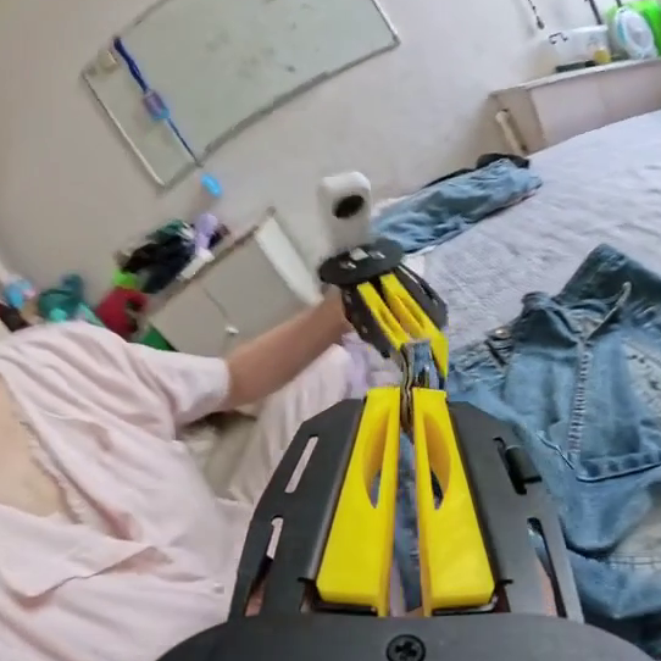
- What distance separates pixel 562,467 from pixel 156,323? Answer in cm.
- 145.0 cm.
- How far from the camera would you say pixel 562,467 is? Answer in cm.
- 23.1 cm.
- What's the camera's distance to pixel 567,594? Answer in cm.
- 4.1 cm.
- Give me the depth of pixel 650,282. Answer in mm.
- 312 mm.
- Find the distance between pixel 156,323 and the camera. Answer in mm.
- 1348 mm.
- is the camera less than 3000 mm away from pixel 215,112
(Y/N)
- Y.
